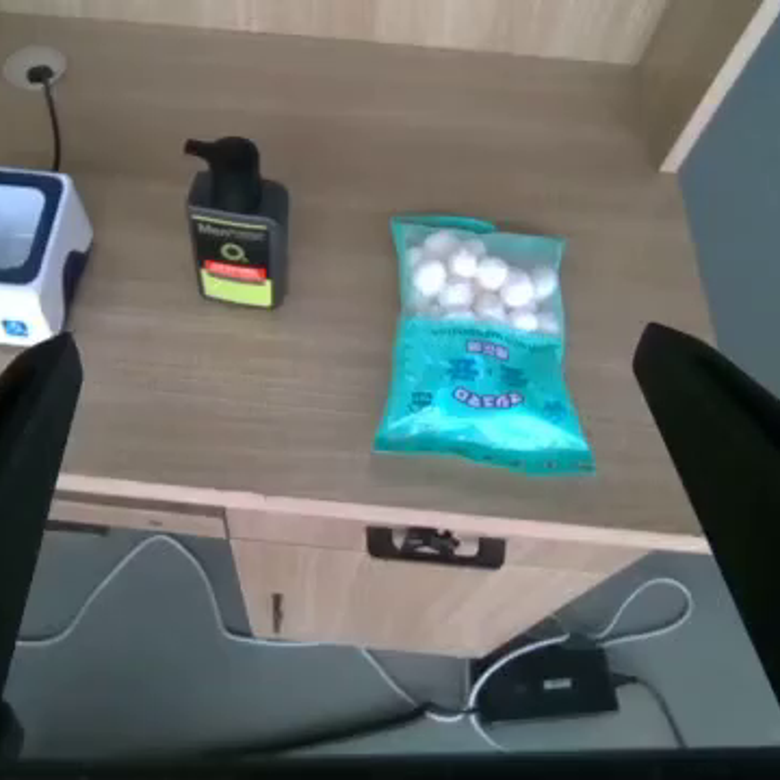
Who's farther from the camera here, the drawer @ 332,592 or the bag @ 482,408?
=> The drawer
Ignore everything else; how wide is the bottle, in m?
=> 0.064 metres
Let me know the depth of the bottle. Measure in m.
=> 0.439 metres
